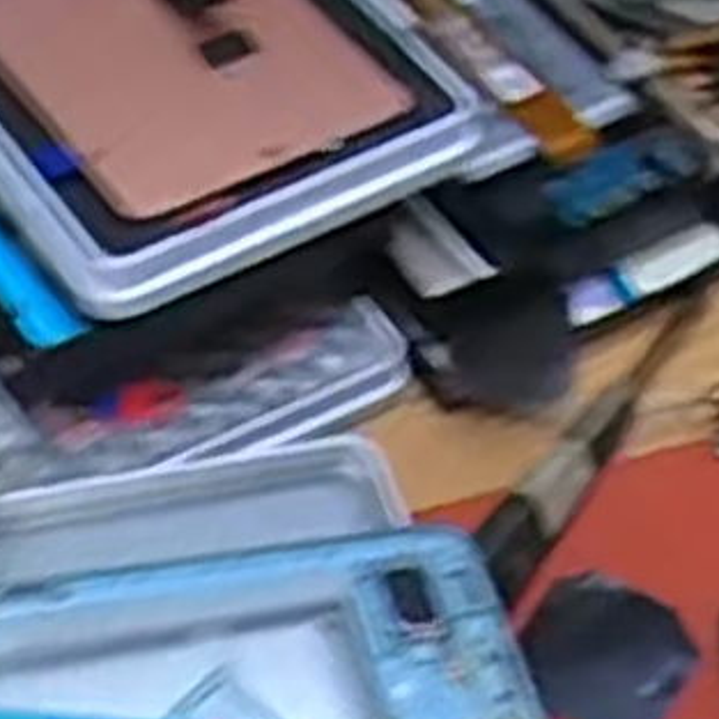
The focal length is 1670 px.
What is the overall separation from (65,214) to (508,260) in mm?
121

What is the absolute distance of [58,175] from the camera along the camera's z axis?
1.163 feet

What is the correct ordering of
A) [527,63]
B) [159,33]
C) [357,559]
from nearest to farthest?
[357,559] < [159,33] < [527,63]

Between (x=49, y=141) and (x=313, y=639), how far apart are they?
122 mm

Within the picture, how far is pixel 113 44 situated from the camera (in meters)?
0.384

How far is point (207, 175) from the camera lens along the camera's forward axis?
357 mm

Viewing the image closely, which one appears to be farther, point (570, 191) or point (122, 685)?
point (570, 191)

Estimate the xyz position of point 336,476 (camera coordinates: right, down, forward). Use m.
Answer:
(-0.005, 0.026, 0.372)

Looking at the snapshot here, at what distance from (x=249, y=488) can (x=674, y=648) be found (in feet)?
0.327

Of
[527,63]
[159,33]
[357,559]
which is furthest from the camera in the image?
[527,63]

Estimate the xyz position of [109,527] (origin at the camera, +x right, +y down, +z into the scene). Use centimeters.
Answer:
(-5.5, 3.7, 36.3)

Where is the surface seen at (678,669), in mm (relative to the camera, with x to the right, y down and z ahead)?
(69, 67, 366)

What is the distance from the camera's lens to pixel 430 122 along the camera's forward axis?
14.70 inches

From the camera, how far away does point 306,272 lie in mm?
400

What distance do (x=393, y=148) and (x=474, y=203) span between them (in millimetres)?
56

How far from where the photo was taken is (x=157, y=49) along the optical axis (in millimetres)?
383

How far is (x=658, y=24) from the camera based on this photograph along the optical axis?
47.6cm

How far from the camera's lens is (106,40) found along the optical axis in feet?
1.265

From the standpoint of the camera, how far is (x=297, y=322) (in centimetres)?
40.1

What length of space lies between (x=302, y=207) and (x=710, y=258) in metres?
0.138

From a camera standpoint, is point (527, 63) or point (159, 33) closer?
point (159, 33)

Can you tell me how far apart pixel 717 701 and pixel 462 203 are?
138mm

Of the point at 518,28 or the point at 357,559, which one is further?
the point at 518,28
